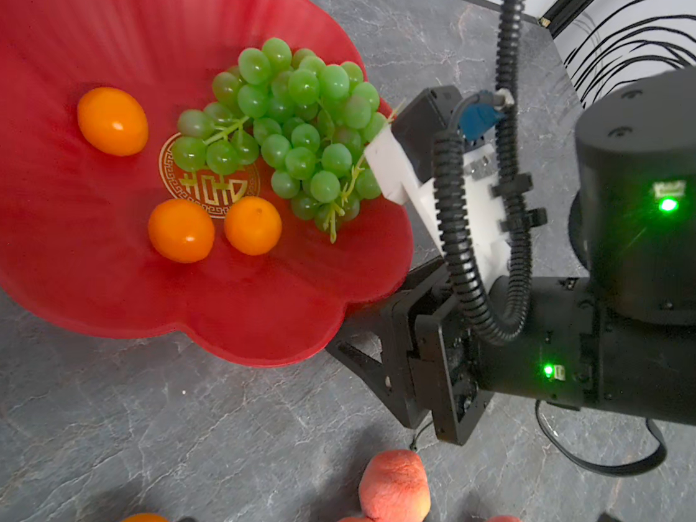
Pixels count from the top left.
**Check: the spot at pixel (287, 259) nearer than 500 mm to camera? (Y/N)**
Y

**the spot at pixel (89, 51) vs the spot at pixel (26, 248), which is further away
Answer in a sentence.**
I think the spot at pixel (89, 51).

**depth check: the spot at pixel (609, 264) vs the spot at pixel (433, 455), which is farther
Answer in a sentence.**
The spot at pixel (433, 455) is farther.

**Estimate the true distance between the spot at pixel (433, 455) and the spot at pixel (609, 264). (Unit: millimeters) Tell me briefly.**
Around 204 mm, point to point.

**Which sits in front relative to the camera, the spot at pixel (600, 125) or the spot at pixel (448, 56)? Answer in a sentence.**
I'd say the spot at pixel (600, 125).

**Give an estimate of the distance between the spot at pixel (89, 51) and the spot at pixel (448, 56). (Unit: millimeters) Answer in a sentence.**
It comes to 346 mm.

